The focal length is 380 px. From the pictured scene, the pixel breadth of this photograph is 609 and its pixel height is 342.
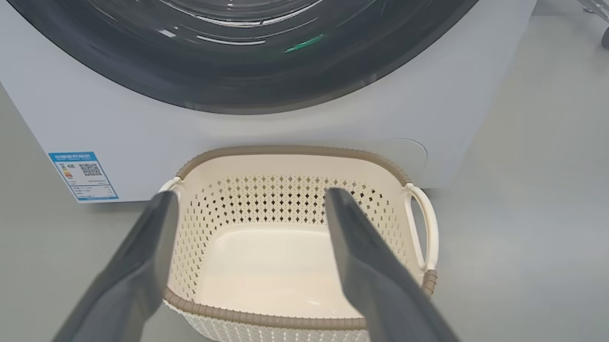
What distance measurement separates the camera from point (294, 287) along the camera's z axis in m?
0.50

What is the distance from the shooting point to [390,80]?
44.1 cm

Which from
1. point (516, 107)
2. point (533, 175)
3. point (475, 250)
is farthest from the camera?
point (516, 107)

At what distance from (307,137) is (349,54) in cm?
15.1

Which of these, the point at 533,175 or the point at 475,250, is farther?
the point at 533,175

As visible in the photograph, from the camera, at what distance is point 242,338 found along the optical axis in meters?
0.37

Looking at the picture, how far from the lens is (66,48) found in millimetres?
327

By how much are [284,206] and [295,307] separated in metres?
0.14

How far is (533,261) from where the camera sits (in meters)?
0.56

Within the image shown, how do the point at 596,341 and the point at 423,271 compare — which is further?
the point at 596,341

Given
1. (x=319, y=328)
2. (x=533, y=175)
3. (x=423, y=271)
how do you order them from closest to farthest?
(x=319, y=328) → (x=423, y=271) → (x=533, y=175)

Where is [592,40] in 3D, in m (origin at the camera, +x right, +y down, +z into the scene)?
(0.694, -0.318, 0.993)

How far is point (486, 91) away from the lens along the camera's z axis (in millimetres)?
469

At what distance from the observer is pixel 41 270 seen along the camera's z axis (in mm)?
484

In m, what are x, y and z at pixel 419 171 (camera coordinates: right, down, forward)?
(0.159, 0.000, 0.563)

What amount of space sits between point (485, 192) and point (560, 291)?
168mm

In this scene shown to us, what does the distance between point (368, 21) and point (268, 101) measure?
0.391 feet

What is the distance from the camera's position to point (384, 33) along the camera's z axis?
0.35 meters

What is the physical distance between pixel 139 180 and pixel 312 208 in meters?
0.25

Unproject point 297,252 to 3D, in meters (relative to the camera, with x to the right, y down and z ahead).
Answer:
(-0.011, 0.114, 0.536)

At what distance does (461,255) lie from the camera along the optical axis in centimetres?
55.5

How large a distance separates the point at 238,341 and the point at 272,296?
104mm

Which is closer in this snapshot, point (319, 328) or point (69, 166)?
point (319, 328)
